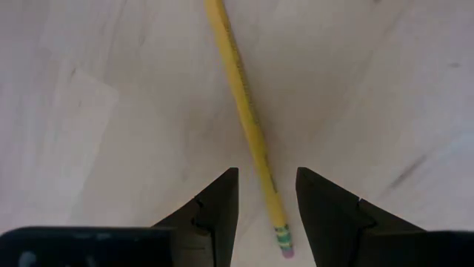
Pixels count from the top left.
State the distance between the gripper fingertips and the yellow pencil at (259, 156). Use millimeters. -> Around 15 millimeters.
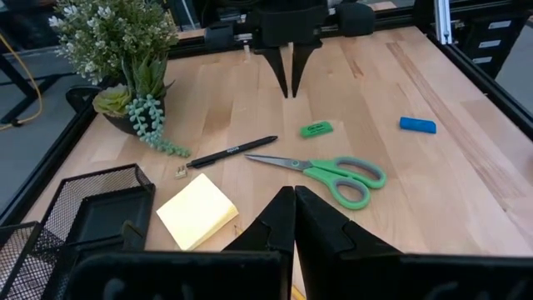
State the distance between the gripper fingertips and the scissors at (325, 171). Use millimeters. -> Around 256 millimeters.
